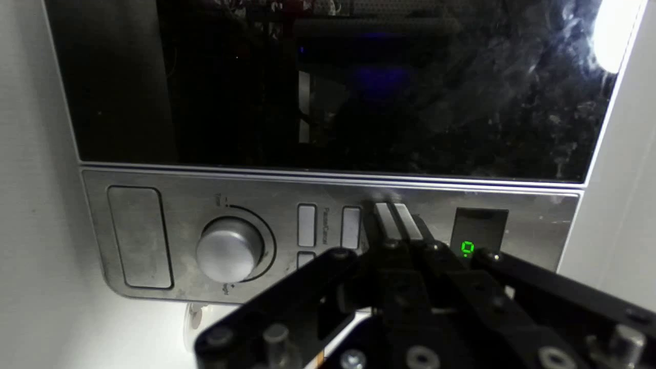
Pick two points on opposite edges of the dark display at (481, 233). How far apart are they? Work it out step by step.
Actual size ≈ 2.5 cm
Endpoints: (452, 232), (503, 234)
Apparent size = √((503 − 452)² + (234 − 232)²) = 51 px
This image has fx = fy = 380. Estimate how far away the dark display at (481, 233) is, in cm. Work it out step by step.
Depth = focal length × actual size / apparent size = 380 × 2.5 / 51 = 18.6 cm
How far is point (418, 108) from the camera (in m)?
0.166
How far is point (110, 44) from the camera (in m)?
0.163
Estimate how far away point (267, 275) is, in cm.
20.1
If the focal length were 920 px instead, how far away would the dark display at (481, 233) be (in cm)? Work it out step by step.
Depth = focal length × actual size / apparent size = 920 × 2.5 / 51 = 45.1 cm
